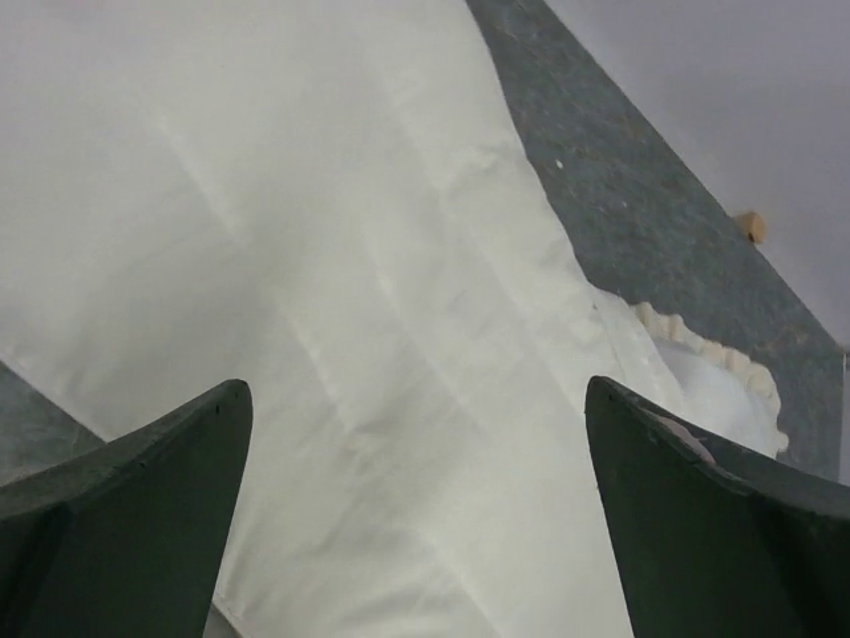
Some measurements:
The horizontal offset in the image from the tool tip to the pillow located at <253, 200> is 8 cm left.
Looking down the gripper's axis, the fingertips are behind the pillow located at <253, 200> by 14 cm.
